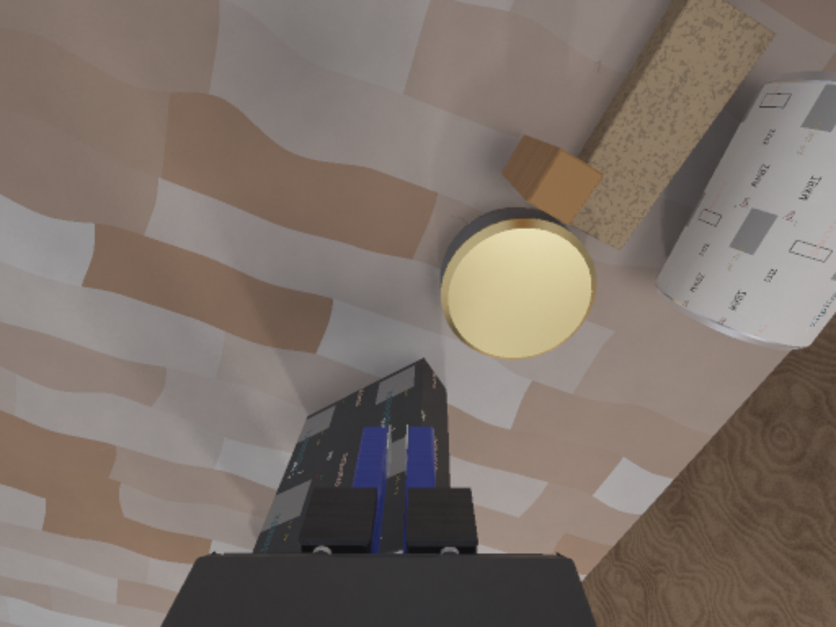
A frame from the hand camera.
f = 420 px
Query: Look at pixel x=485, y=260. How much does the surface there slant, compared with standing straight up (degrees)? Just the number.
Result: 90
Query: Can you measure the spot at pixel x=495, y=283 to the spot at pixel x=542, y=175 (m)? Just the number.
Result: 0.074
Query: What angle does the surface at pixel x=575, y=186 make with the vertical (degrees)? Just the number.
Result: 90
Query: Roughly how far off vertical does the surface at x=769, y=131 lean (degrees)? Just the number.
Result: 13
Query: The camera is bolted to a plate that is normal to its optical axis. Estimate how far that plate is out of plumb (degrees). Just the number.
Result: 63
